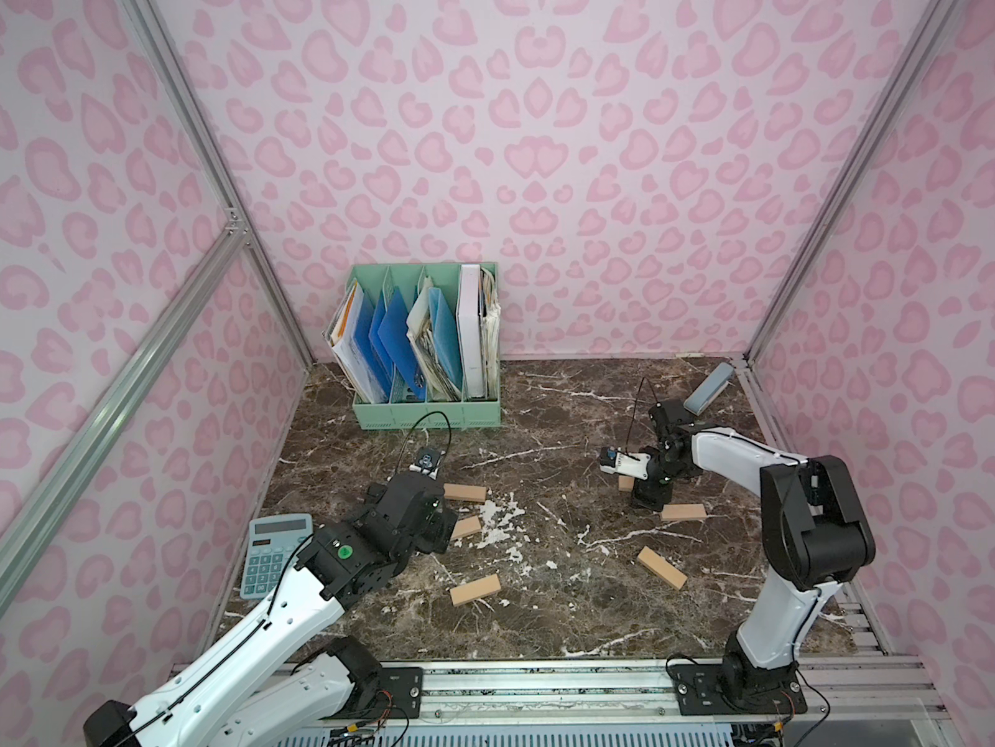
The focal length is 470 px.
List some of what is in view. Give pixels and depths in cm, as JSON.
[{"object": "green file organizer", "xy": [411, 345], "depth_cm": 97.2}, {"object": "blue folders in organizer", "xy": [387, 344], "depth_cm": 100.8}, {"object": "white folder in organizer", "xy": [470, 326], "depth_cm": 96.1}, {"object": "wooden block", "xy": [489, 586], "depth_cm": 85.8}]
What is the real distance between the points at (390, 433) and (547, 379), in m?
0.413
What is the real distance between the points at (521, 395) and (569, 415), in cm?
13.3
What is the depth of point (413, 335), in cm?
95.4
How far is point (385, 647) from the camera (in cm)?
80.1
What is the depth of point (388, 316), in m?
1.016
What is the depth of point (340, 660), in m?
0.649
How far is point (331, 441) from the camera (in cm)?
107.9
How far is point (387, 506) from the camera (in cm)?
55.1
